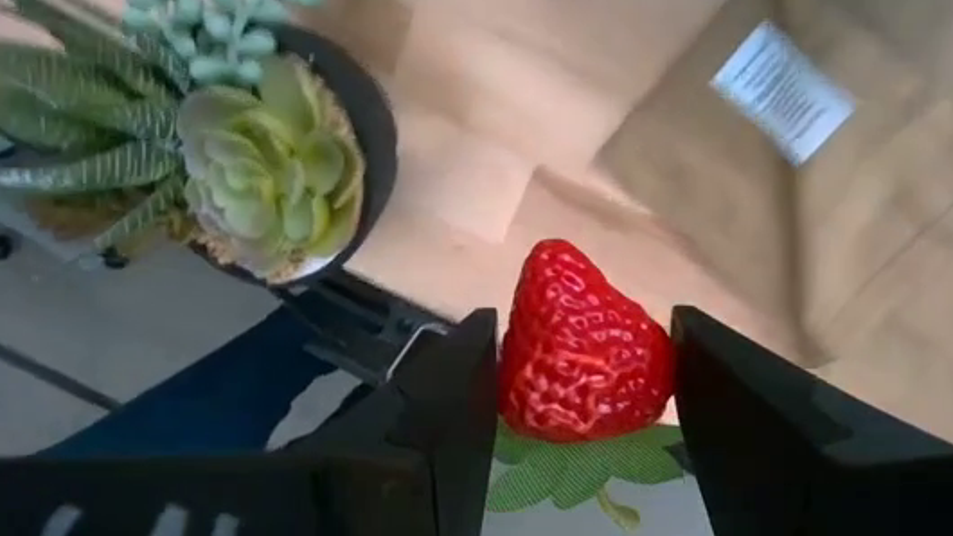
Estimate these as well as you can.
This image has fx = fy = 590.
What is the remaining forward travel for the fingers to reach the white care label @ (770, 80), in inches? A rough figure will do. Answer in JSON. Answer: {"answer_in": 5}
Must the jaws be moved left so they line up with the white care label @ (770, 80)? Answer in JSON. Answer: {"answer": false}
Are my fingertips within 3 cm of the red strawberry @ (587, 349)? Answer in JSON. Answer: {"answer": true}
